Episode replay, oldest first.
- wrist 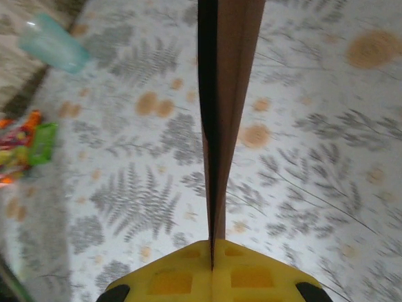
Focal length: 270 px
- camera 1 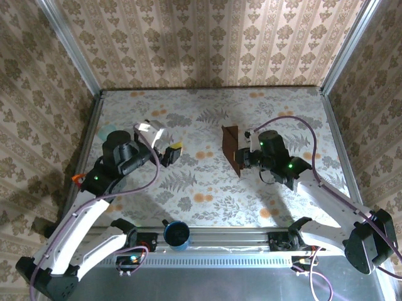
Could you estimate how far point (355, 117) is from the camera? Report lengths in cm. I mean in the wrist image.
~24.8 centimeters
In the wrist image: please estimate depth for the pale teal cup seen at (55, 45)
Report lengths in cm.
~49.6 centimeters
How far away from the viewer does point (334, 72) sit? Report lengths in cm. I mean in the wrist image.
~27.3 centimeters
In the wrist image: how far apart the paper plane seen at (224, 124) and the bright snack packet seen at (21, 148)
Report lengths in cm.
~55.9 centimeters
